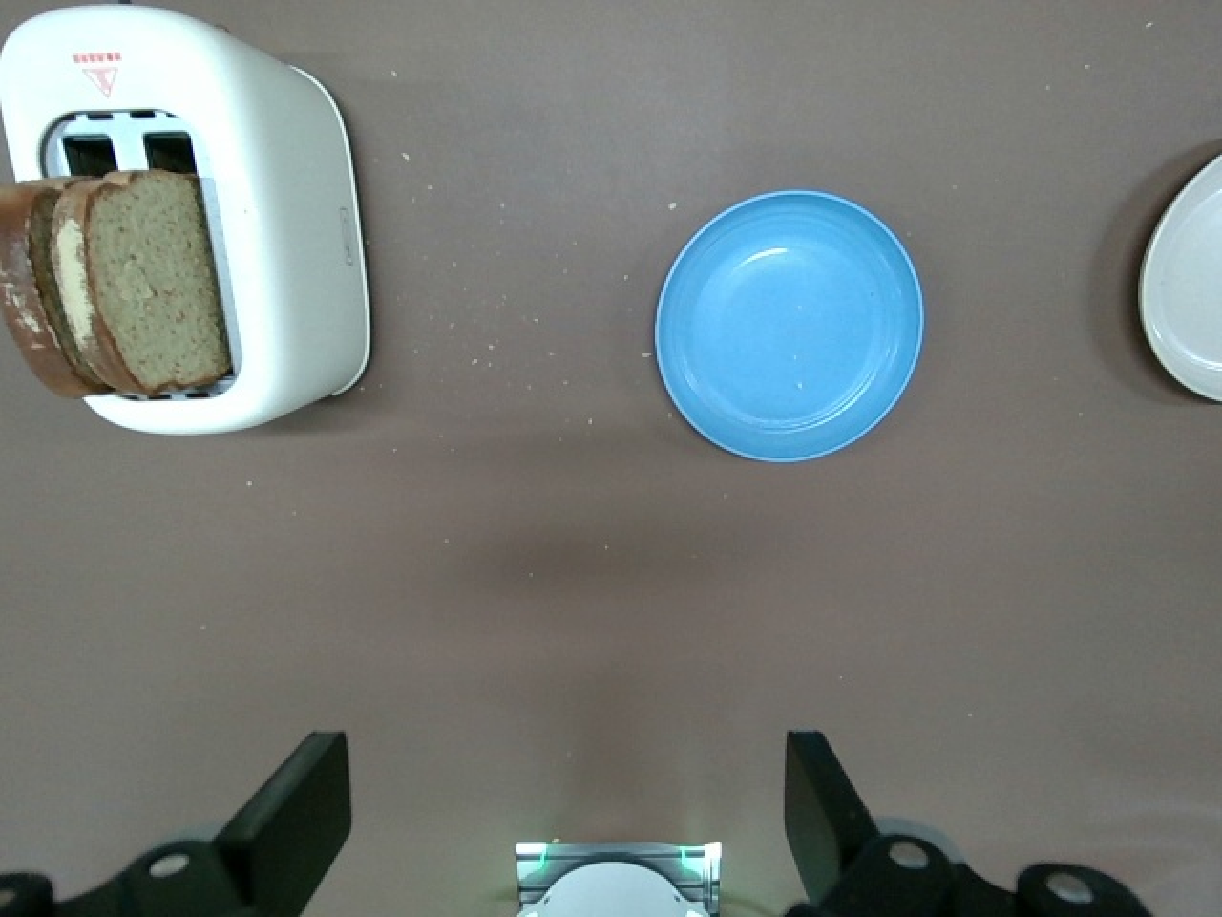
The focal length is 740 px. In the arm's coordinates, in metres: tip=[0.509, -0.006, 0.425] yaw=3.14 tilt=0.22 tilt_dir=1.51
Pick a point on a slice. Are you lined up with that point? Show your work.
Slice: at (134, 247)
Spot straight below the gripper: (609, 378)
Offset right in the picture ≈ -0.223 m
Offset up in the picture ≈ 0.108 m
Picture right, in the arm's axes = (cos(yaw), sin(yaw)) = (cos(3.14), sin(3.14)) = (-1.000, 0.002)
Picture up, in the arm's axes = (-sin(yaw), cos(yaw)) = (-0.002, -1.000)
Move = offset right · picture right + offset up · picture up = -0.223 · (-1.000, 0.002) + 0.108 · (-0.002, -1.000) = (0.223, -0.108) m
Target = tip + move = (0.509, -0.006) + (0.223, -0.108) = (0.732, -0.114) m
Distance to move = √(0.223² + (-0.108)²) = 0.248 m
Lined up (within 0.02 m)? 0.248 ≥ 0.02, so no
